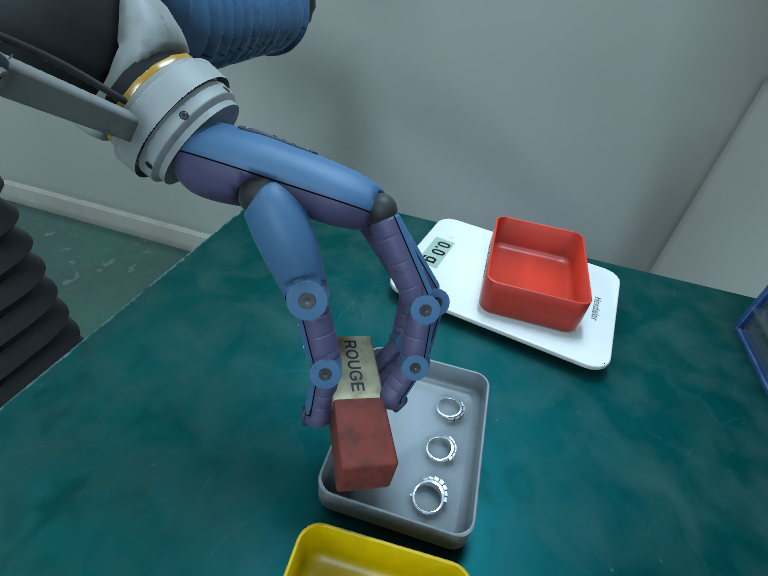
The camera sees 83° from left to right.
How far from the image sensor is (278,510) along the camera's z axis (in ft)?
0.914

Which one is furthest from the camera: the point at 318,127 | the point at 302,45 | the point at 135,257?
the point at 135,257

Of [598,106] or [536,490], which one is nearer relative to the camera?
[536,490]

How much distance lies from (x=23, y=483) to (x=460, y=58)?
3.612ft

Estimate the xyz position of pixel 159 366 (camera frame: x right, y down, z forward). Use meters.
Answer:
(-0.185, 0.065, 0.357)

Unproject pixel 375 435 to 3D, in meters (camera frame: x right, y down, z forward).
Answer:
(-0.004, 0.074, 0.217)

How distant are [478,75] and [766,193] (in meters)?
0.637

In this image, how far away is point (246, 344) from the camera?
38.4 cm

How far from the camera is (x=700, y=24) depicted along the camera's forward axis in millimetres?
875

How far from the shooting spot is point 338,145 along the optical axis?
49.97 inches

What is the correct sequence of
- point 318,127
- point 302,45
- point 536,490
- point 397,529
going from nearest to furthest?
point 397,529 < point 536,490 < point 302,45 < point 318,127

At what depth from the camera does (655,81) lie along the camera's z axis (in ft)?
3.123

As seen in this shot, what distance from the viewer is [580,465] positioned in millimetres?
323

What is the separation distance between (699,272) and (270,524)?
3.398 ft

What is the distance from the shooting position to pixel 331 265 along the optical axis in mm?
485

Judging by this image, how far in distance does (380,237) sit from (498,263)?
0.296m

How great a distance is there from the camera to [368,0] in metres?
1.027

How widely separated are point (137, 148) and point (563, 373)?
365 millimetres

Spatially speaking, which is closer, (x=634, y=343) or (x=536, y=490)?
(x=536, y=490)

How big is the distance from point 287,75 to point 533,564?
49.08 inches

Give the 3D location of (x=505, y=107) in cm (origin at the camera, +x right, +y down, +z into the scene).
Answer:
(30.1, -44.8, 107.4)

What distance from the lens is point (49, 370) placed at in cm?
34.4
